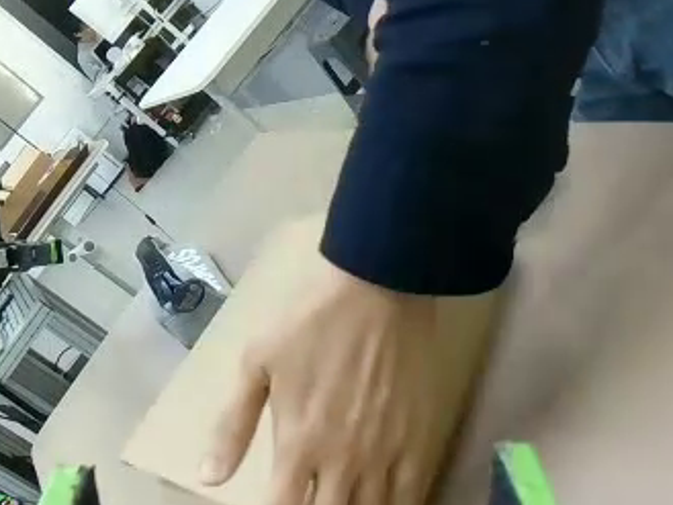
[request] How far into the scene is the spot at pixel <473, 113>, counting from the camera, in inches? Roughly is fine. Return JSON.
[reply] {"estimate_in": 13}
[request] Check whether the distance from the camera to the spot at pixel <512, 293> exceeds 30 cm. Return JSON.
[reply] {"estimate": true}
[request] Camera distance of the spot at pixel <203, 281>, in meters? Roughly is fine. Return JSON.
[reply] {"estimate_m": 0.83}
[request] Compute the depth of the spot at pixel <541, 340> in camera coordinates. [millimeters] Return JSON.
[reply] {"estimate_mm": 456}
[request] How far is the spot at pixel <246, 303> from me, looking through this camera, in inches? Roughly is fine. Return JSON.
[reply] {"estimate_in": 24}
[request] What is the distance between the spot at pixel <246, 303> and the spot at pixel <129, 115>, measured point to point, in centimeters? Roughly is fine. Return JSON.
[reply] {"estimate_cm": 459}
